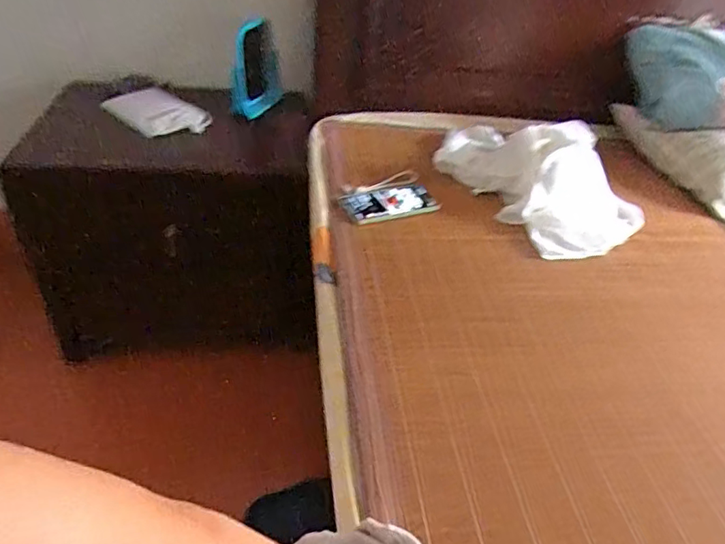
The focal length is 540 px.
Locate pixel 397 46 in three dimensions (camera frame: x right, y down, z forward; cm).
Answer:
(7.0, -44.4, 106.0)

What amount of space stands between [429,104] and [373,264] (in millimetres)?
635

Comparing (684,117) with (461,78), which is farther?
(461,78)

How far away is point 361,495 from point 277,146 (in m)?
1.00

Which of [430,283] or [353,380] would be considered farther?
[430,283]

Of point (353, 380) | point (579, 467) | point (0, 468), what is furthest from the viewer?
point (353, 380)

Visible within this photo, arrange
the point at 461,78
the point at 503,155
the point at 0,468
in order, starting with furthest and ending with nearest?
the point at 461,78
the point at 503,155
the point at 0,468

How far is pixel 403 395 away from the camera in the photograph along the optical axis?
60.9 centimetres

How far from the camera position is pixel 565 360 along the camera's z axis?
67.1 centimetres

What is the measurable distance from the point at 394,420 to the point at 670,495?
29.7 cm

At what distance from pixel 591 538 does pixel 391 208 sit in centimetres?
57.6

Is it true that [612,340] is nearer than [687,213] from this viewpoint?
Yes

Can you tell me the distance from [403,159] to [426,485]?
673mm

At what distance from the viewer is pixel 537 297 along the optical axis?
754 mm

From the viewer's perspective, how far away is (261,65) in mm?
1007

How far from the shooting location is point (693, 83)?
103.0 cm

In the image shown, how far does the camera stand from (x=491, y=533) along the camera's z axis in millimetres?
497

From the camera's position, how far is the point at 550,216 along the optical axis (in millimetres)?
869

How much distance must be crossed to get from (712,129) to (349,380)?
91.6 cm

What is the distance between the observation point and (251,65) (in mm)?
1026

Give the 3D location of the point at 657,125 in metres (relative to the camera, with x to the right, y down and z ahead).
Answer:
(0.609, -0.302, 1.074)

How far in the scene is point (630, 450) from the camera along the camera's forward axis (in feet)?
1.90

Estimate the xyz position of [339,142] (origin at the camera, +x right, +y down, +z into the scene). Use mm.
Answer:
(-43, -252, 1060)
